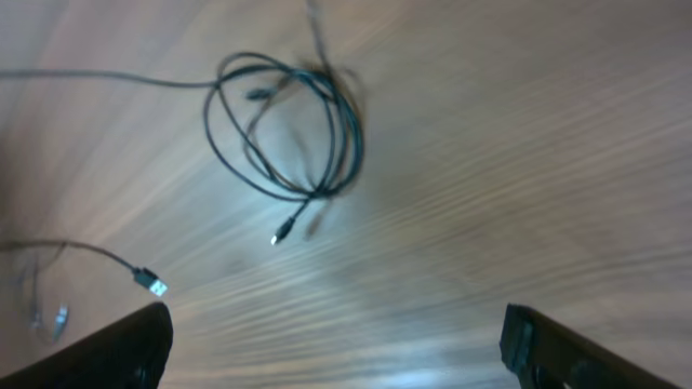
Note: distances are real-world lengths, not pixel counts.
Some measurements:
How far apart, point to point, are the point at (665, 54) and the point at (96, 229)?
66.8 centimetres
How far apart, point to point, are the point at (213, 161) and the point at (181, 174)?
6.3 centimetres
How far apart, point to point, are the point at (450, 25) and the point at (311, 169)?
15.3 centimetres
